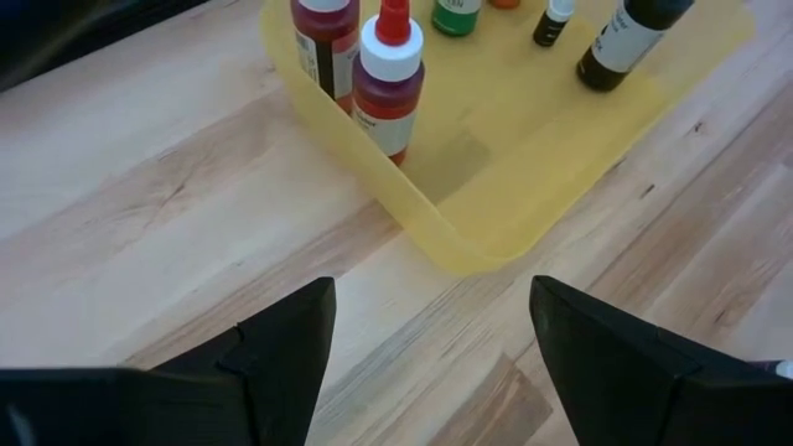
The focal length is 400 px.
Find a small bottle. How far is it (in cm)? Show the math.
Pixel: (389, 66)
Opposite edges: (353, 71), (420, 86)
Apparent size = sqrt((420 - 353)^2 + (86 - 71)^2) = 69 px
True size: about 3.1 cm
Distance = focal length * true size / apparent size = 400 * 3.1 / 69 = 18.0 cm
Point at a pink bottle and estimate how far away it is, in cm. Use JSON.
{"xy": [326, 17], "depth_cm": 18.8}
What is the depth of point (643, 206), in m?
0.27
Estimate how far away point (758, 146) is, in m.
0.30
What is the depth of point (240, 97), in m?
0.27
